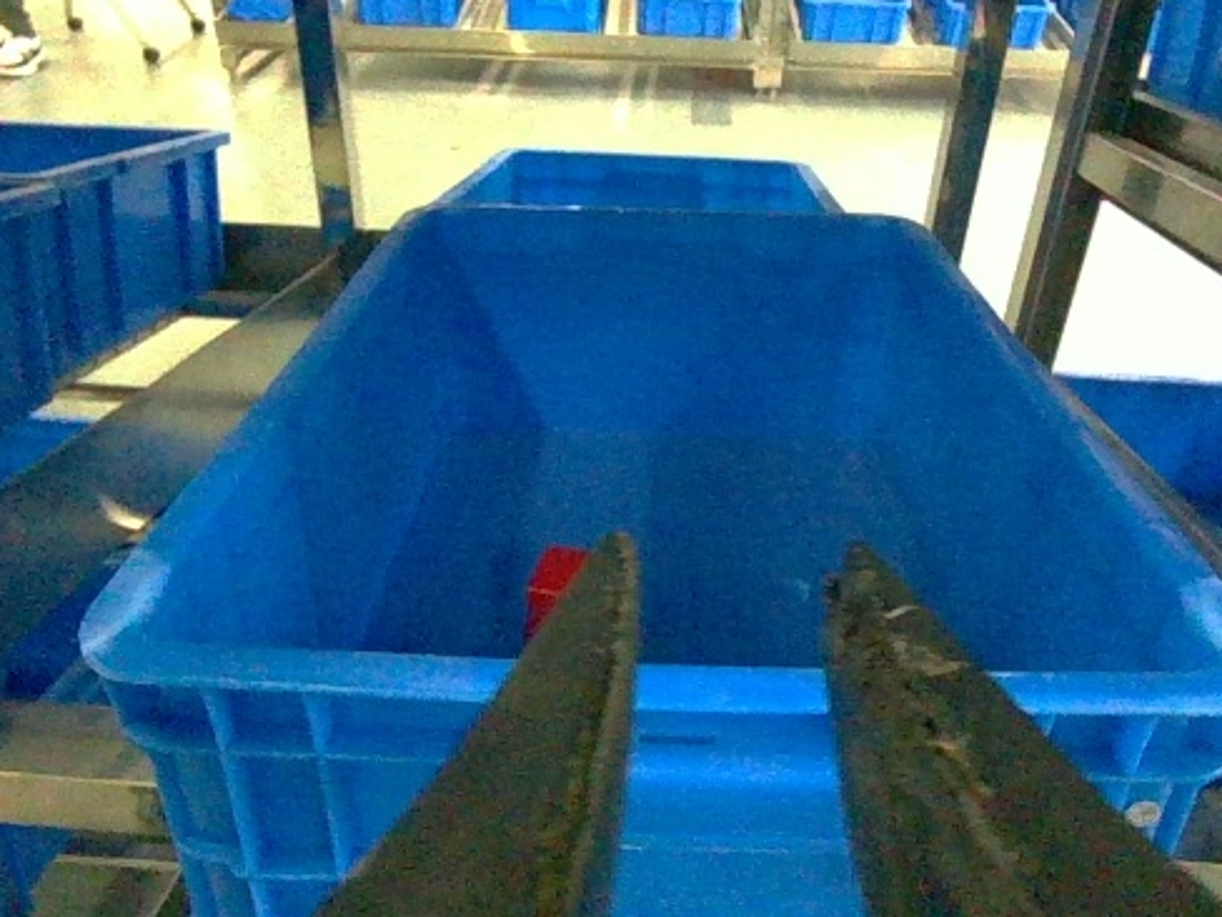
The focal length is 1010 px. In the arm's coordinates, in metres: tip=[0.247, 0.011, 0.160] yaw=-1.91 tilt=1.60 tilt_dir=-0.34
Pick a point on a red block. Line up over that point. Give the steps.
Red block: at (552, 562)
Going straight down, the gripper lands: below the picture
Error right in the picture ≈ -0.045 m
Error up in the picture ≈ 0.321 m
Picture right, in the arm's axes = (cos(yaw), sin(yaw)) = (cos(-1.91), sin(-1.91)) = (-0.333, -0.943)
Picture up, in the arm's axes = (-sin(yaw), cos(yaw)) = (0.943, -0.333)
Move = error right × picture right + error up × picture up = -0.045 × (-0.333, -0.943) + 0.321 × (0.943, -0.333) = (0.318, -0.064) m
Goal = tip + move = (0.247, 0.011) + (0.318, -0.064) = (0.565, -0.053) m
Distance to move = √(0.318² + (-0.064)²) = 0.324 m
Lined up already (within 0.02 m)? 0.324 ≥ 0.02, so no
